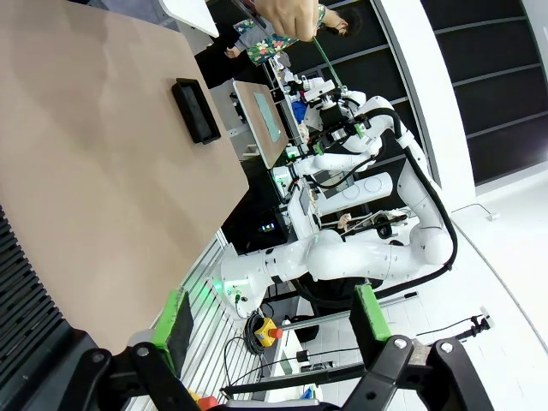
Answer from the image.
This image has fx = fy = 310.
Checking: how far is the tray @ 194,110 from my camera right now? Roughly is fine. Use a full sentence.
The image puts the tray @ 194,110 at a depth of 0.8 m.
Checking: how far is the surface at 279,123 from my camera right now? Roughly is fine. Use a full sentence.
The image puts the surface at 279,123 at a depth of 2.7 m.
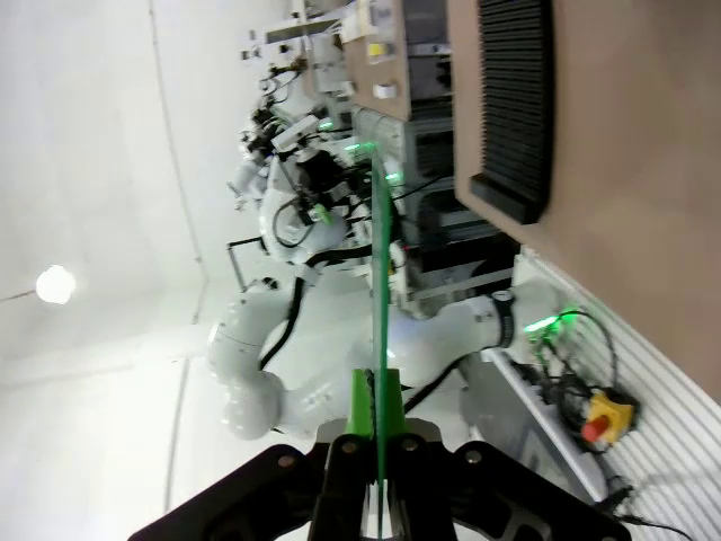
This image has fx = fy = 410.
Checking: how far is the surface at 301,425 from my camera right now? Roughly is fine. Use a full sentence.
The image puts the surface at 301,425 at a depth of 0.8 m.
Checking: how far is the surface at 32,135 from my camera right now? Roughly is fine. Use a full sentence.
The image puts the surface at 32,135 at a depth of 3.5 m.
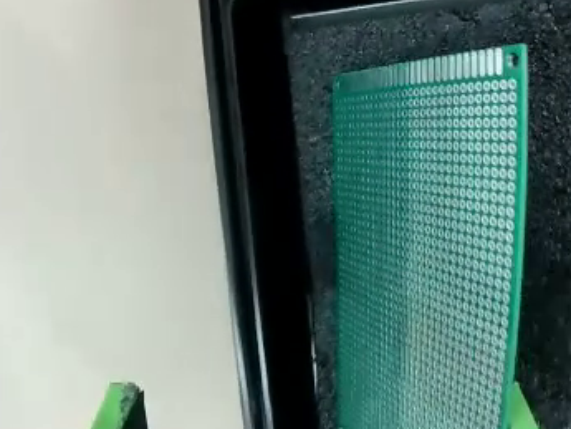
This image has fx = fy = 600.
Checking: how far is the shallow black tray @ 234,232 from my camera right now? Roughly is fine. Use a full sentence.
The image puts the shallow black tray @ 234,232 at a depth of 0.2 m.
Checking: how far is the surface at 215,40 from my camera right now? Roughly is fine. Use a full sentence.
The image puts the surface at 215,40 at a depth of 0.2 m.
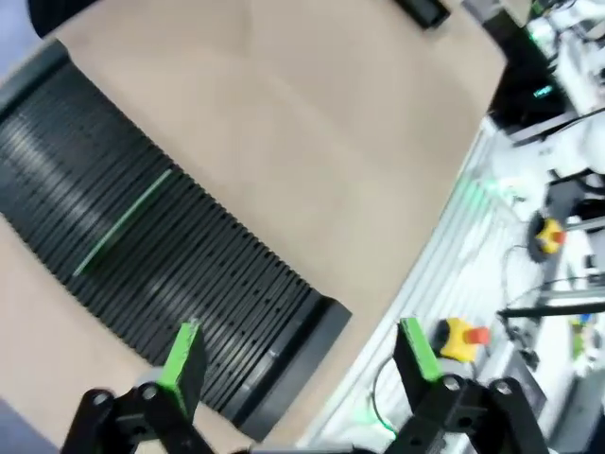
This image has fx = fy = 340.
Checking: how far is the surface at 418,279 from my camera right now? Roughly is fine. Use a full sentence.
The image puts the surface at 418,279 at a depth of 0.7 m.
Checking: how far is the PCB @ 123,223 from my camera right now? Roughly is fine. Use a full sentence.
The image puts the PCB @ 123,223 at a depth of 0.3 m.
